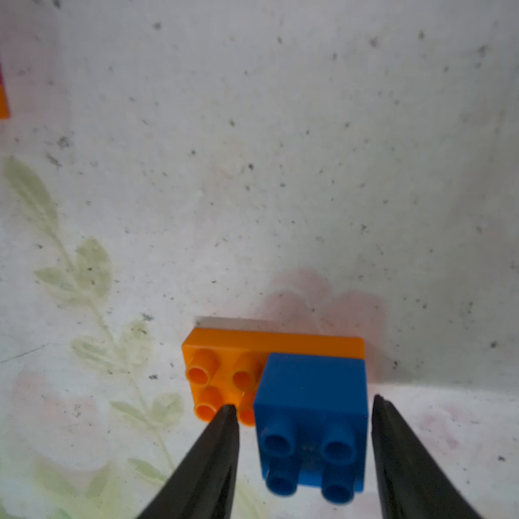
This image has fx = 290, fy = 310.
- If x increases rightward in the image, is the image x of the orange brick at [224, 355] minus the image x of the small blue lego brick at [311, 398] negative or positive?
- Negative.
- In a mirror-image copy of the picture, is the small blue lego brick at [311, 398] farther left than the orange brick at [224, 355]?
- Yes.
